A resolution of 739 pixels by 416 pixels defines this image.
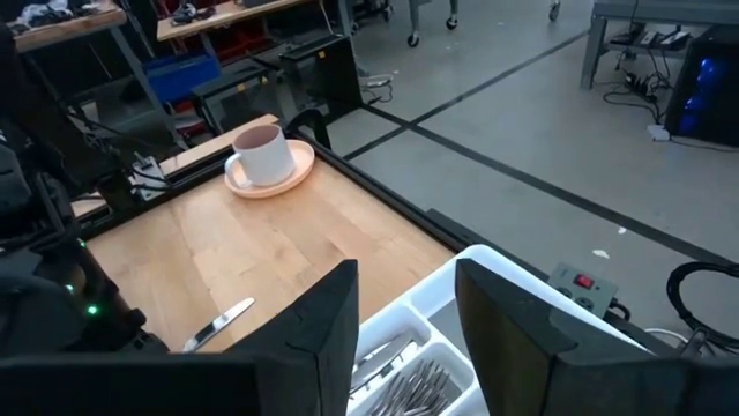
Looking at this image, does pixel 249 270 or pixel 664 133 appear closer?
pixel 249 270

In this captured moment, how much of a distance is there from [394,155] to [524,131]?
820 millimetres

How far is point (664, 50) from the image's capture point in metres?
2.258

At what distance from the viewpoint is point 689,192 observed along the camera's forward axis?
1.701 metres

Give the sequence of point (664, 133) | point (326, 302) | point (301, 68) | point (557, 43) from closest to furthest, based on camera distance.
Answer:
1. point (326, 302)
2. point (664, 133)
3. point (301, 68)
4. point (557, 43)

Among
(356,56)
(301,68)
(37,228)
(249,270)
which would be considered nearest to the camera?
(37,228)

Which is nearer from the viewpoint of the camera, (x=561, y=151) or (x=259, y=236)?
(x=259, y=236)

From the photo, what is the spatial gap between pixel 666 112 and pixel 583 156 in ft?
1.792

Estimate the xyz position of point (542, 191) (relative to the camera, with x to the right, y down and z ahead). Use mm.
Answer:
(850, -92, 1856)

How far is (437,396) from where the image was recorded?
0.349 meters

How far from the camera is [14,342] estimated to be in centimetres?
28.3

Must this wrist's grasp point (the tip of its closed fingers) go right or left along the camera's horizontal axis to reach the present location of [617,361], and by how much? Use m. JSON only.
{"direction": "right", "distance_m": 0.025}

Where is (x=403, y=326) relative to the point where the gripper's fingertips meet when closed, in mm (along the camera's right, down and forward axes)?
(25, 114, 313)

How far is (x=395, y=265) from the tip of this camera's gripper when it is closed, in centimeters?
42.1

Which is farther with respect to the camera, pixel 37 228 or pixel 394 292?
pixel 394 292

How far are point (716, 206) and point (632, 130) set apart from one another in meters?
0.685

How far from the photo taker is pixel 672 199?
66.16 inches

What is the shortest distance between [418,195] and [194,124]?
1.674 m

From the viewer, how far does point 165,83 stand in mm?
2583

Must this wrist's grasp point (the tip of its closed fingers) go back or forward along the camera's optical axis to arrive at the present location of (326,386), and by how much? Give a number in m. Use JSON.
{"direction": "back", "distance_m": 0.042}

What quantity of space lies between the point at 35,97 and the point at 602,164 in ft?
7.244

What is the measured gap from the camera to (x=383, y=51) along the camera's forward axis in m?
3.819

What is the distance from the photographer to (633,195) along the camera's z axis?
1.738 m

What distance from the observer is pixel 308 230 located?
24.10 inches

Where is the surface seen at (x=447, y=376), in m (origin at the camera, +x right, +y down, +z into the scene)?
(0.074, 0.163, 0.363)

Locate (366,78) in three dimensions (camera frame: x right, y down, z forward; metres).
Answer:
(-0.047, -1.138, 3.220)

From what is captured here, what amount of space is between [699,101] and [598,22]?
0.869 m
